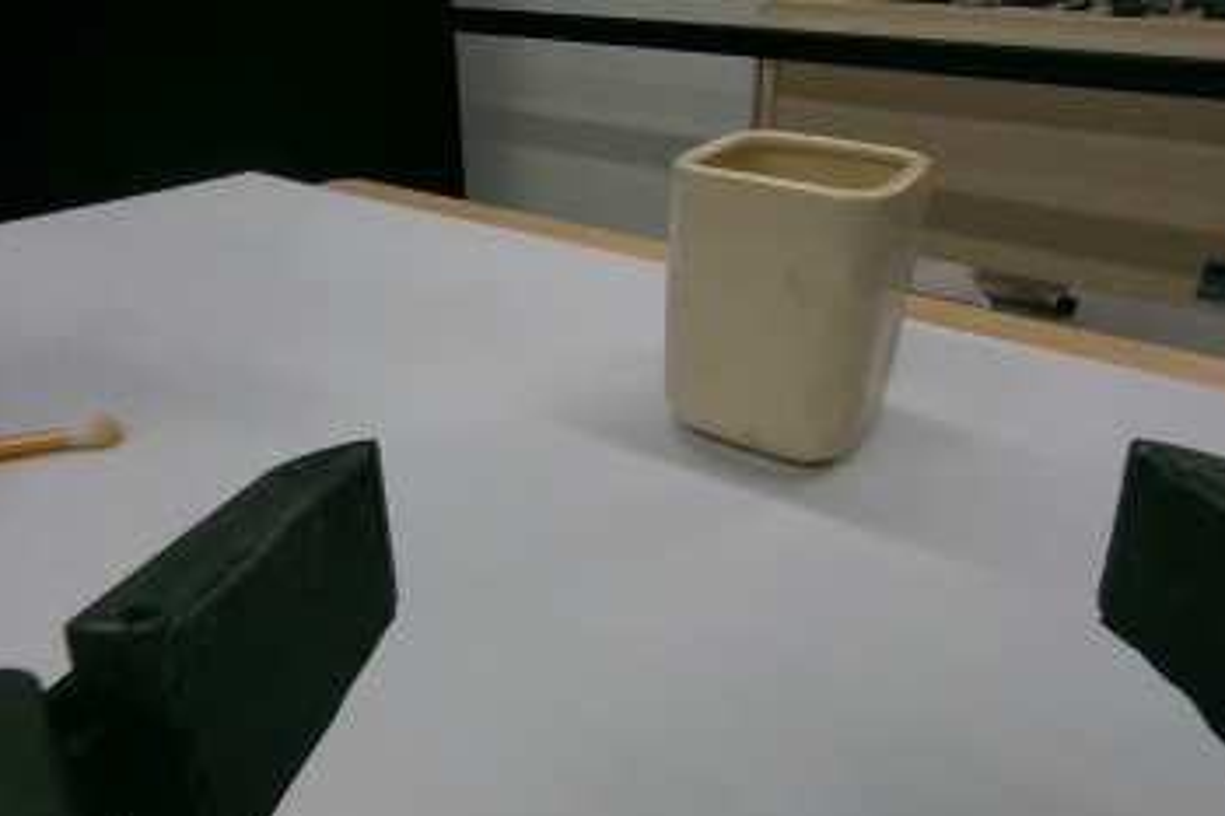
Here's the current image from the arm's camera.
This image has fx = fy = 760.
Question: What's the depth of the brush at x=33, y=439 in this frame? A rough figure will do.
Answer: 28 centimetres

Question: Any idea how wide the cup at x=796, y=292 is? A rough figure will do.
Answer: 9 centimetres

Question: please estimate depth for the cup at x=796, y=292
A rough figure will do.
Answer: 26 centimetres

